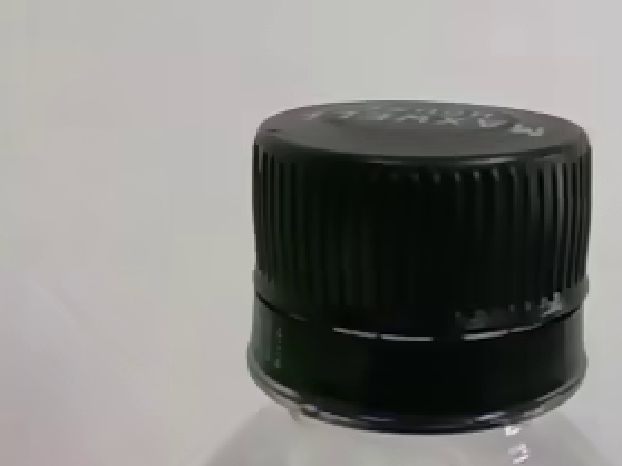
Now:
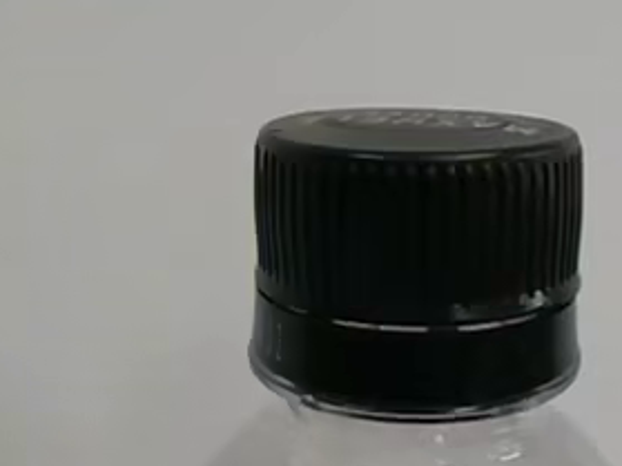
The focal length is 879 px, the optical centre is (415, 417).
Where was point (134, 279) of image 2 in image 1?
[94, 35]
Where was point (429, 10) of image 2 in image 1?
out of view
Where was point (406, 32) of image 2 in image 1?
out of view
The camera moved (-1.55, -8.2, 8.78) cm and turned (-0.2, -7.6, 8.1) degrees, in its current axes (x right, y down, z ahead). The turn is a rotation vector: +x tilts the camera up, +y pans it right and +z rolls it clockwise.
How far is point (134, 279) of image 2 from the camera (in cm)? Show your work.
Match in image 1: (94, 35)
Lens distortion: small
Without the rotation = (94, 35) rotated by (0.2, 7.6, -8.1) degrees = (172, 86)
Disparity in y = 86 - 279 = -193 px
Pixels from centre = 86 - 417 = -331 px
Depth = (focal length × move down - pixels from centre × move ahead) / disparity = (879 × (-8.2) - (-331) × 8.78) / (-193) = (-7207.8 - (-2906.18)) / (-193) = -4301.62 / (-193) = 22.3 cm
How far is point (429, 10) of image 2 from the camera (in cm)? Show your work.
Match in image 1: out of view, so can't triangulate
Estimated depth ≈ 22.6 cm
